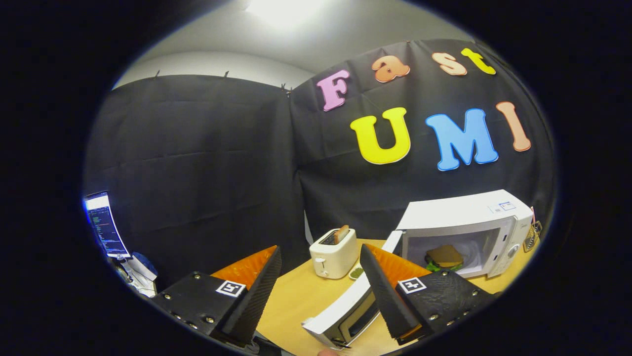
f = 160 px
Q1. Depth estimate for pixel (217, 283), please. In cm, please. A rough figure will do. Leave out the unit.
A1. 6

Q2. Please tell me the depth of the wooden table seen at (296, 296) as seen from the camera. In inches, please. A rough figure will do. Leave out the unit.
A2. 16

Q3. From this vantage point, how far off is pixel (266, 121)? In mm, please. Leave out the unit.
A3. 969

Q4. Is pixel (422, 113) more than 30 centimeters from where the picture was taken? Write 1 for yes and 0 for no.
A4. 1

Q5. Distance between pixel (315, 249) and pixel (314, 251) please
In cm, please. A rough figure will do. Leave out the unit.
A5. 1

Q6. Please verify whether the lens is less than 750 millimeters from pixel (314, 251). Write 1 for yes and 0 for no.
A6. 1

